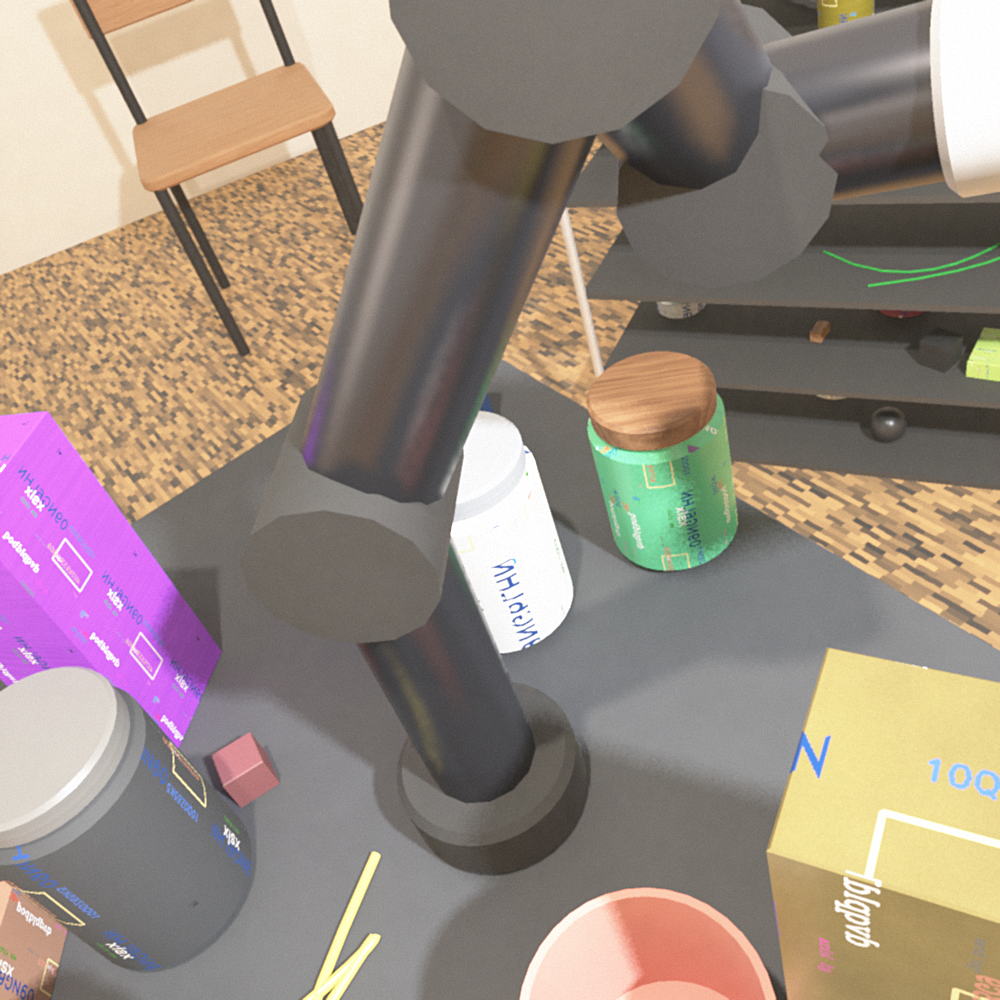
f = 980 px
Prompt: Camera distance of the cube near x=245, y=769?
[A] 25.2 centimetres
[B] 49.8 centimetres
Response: [B] 49.8 centimetres

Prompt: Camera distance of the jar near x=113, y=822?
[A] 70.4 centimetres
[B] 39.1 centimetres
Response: [B] 39.1 centimetres

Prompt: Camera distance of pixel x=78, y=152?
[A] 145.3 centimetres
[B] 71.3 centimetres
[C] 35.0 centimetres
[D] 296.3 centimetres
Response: [D] 296.3 centimetres

